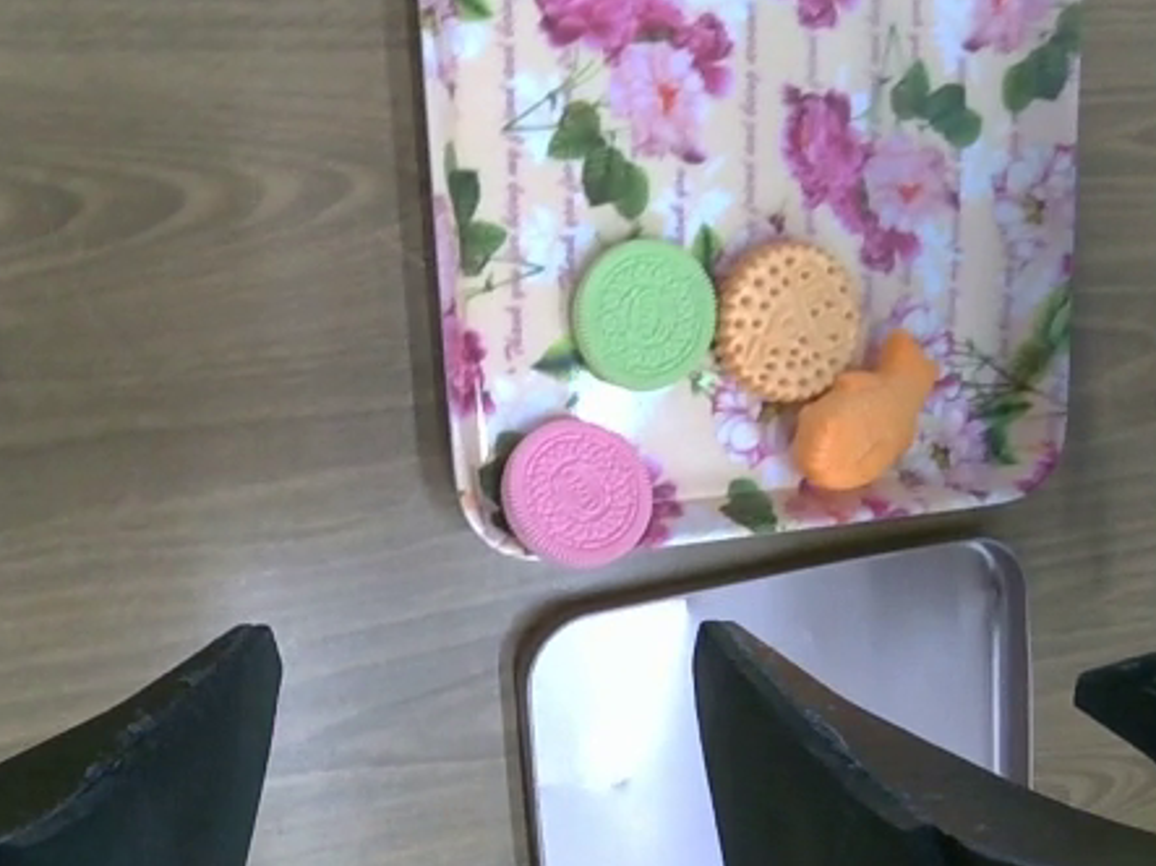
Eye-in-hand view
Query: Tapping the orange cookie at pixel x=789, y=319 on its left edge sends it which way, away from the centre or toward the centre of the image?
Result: Away from the centre.
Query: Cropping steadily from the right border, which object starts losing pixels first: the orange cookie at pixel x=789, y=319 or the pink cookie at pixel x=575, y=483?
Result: The orange cookie.
